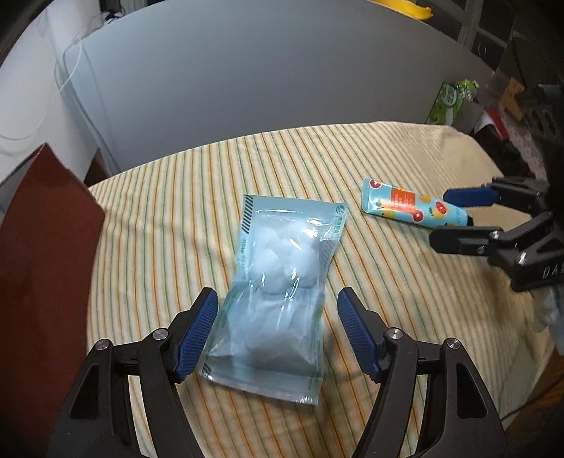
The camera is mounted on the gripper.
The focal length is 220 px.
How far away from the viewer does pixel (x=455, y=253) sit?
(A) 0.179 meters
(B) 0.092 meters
B
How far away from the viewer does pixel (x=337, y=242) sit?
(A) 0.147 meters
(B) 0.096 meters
A
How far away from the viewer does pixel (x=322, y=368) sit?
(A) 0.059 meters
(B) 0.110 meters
B
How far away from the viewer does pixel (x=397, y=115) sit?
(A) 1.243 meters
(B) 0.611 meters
B
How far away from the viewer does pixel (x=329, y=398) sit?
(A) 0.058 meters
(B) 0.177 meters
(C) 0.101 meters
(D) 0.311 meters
C
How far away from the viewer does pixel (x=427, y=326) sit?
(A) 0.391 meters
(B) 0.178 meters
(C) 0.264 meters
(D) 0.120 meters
D
